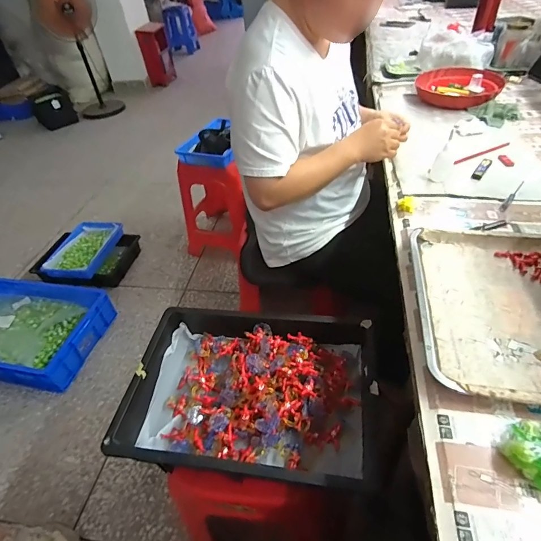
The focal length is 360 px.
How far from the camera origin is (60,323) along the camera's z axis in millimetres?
1452

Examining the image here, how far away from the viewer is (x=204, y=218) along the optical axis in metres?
1.922

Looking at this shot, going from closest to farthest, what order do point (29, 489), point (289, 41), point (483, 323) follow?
point (483, 323) < point (289, 41) < point (29, 489)

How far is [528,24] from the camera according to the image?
1123 mm

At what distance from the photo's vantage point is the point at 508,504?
0.348m

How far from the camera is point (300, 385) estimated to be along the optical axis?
0.653 metres

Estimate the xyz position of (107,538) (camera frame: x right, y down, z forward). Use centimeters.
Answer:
(-43.3, 71.3, 95.1)

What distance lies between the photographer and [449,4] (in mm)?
2020

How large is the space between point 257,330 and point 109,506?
73.6 centimetres

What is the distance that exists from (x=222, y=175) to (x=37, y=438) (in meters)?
1.145

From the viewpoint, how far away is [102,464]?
1082 mm

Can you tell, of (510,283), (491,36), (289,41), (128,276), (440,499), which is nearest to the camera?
(440,499)

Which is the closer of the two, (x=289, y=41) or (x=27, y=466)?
(x=289, y=41)

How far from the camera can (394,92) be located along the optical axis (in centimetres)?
114.7

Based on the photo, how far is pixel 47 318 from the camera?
1.451m

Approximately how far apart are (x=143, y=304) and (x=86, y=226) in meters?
0.575

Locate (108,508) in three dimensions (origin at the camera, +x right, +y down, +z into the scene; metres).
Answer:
(-0.454, 0.668, 1.004)

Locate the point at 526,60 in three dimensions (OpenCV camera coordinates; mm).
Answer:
(811, -667, 1134)

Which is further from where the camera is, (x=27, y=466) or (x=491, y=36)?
(x=491, y=36)

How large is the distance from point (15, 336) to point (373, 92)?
1.599 meters

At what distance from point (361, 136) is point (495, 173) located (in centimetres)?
30.0

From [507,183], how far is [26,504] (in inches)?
58.50

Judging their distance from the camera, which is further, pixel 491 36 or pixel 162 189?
pixel 162 189
